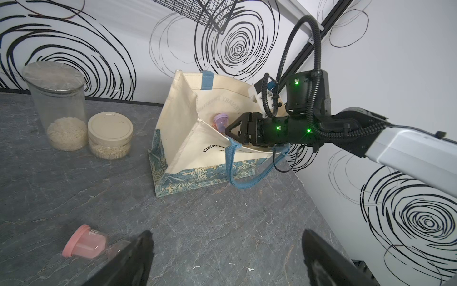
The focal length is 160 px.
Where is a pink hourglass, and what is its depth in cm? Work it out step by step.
Pixel: (83, 243)
Opposite edges: (70, 237), (98, 255)
Size in the image = sqrt((98 - 70)^2 + (255 - 237)^2) = 33 px
True size: about 4.9 cm
Depth = focal length * true size / size in the image = 160 * 4.9 / 33 = 23.8 cm
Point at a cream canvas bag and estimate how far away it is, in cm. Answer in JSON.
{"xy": [188, 148], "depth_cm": 28.8}
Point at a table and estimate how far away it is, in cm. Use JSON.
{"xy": [223, 210], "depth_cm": 43.4}
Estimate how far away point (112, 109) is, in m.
0.450
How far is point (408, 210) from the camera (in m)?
0.493
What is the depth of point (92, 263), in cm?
26.2
